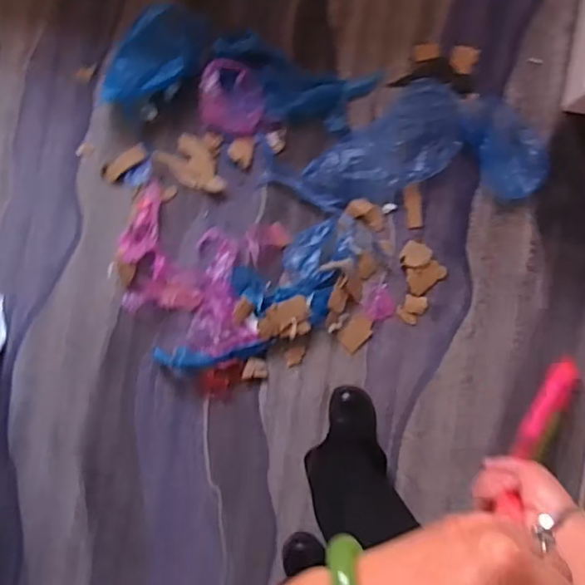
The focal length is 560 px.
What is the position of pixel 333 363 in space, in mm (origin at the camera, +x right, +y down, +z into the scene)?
(90, 156, 1229)

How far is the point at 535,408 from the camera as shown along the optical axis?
44.64 inches

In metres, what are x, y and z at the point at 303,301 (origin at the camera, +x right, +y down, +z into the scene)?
(0.024, 0.019, 1.193)

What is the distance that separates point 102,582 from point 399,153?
1.121 meters

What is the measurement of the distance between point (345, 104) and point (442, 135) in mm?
220

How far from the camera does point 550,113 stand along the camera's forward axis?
1.169 m

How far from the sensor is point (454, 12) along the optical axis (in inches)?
47.51

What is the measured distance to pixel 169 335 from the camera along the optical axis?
4.082 feet

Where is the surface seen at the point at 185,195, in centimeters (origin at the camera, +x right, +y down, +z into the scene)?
(-23.7, -21.5, 124.3)

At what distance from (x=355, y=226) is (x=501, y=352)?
40.8cm

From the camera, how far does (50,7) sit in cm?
127.1

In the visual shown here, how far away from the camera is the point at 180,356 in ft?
4.052

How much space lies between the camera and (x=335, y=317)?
1204 millimetres

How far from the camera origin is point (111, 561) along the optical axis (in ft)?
3.980

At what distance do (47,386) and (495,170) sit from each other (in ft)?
3.583

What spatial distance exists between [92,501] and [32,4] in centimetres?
112.8

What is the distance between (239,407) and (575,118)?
950 millimetres

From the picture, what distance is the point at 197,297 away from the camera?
1.236 meters
